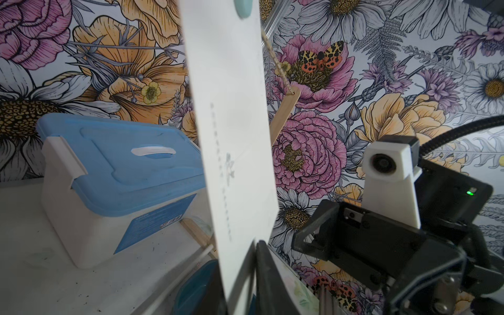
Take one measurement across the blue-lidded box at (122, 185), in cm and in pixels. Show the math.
Actual size ≈ 26.3 cm
Edges: (118, 120), (127, 247)
Size in pixels = √((127 − 118)² + (247 − 120)²) = 127 px
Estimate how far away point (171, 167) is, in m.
0.401
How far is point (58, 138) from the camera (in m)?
0.283
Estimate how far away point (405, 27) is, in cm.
56.5
